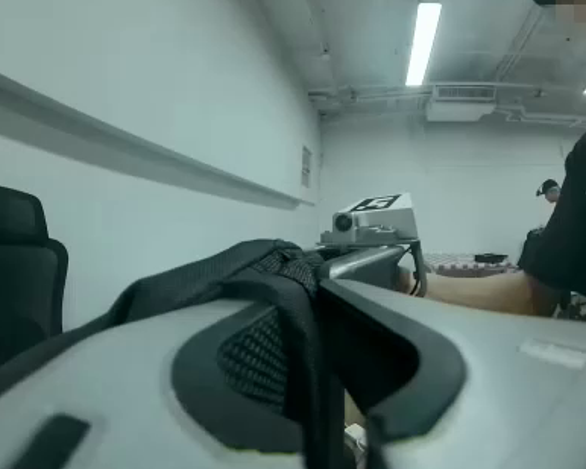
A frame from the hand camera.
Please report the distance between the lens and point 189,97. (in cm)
Approximately 105 centimeters.
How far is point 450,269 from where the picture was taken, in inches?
89 inches.
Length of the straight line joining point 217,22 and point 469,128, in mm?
My estimate is 3999 millimeters.
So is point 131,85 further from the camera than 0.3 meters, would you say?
yes
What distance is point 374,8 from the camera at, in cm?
Roughly 148 centimeters.
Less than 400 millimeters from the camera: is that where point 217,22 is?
no
